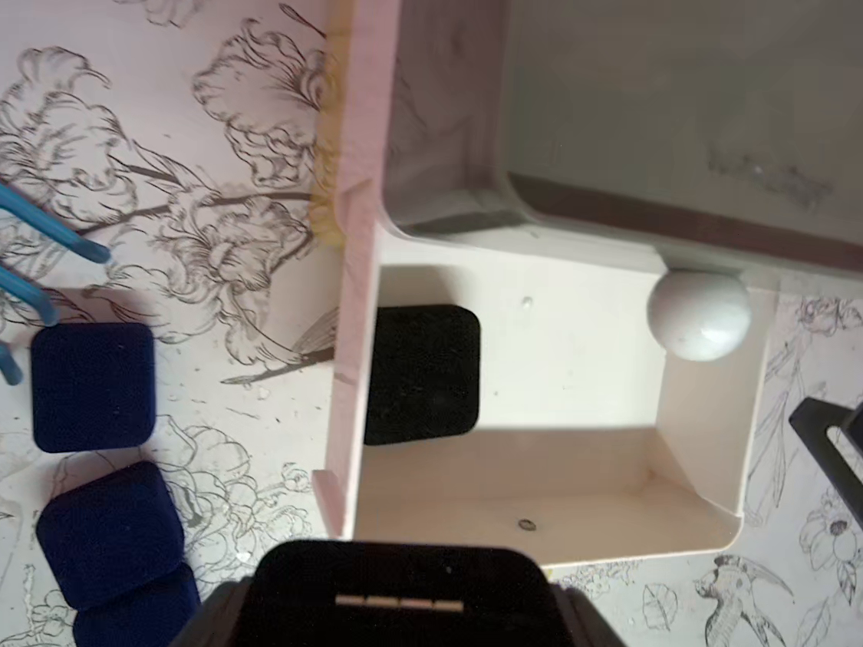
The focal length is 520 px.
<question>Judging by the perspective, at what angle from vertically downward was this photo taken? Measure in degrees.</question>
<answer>22</answer>
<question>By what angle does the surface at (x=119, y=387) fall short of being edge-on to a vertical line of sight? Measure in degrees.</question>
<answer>85</answer>
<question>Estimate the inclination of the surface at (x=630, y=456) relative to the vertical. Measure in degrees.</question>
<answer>87</answer>
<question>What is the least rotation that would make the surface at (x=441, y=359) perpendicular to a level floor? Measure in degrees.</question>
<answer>85</answer>
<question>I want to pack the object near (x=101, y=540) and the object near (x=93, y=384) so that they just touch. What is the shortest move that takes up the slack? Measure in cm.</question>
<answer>1.7</answer>
